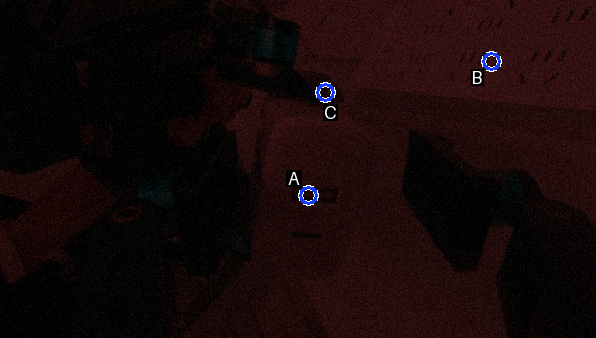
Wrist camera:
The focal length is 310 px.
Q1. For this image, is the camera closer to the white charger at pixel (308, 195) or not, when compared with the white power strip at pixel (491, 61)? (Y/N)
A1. Y

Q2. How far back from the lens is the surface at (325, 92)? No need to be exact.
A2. I'd say 4 inches.

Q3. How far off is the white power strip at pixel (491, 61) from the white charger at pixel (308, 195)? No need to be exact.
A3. Just about 7 inches.

